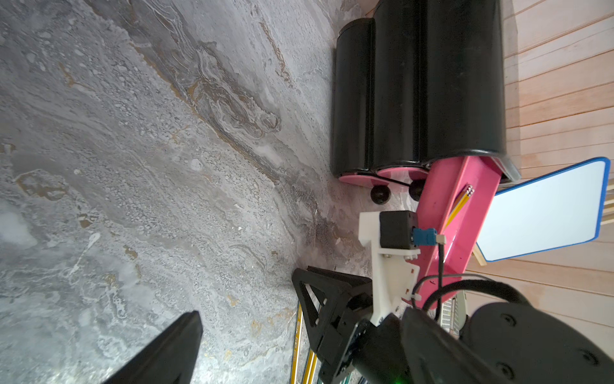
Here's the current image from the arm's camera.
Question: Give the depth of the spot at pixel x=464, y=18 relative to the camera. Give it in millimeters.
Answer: 195 millimeters

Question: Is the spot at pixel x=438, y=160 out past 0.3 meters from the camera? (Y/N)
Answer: N

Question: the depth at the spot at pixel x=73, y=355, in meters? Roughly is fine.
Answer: 0.14 meters

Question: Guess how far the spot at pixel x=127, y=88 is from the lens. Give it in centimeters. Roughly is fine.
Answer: 16 centimeters

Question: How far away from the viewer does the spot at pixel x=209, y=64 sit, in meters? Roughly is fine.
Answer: 0.20 meters

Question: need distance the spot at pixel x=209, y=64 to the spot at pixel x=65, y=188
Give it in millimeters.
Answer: 146 millimeters

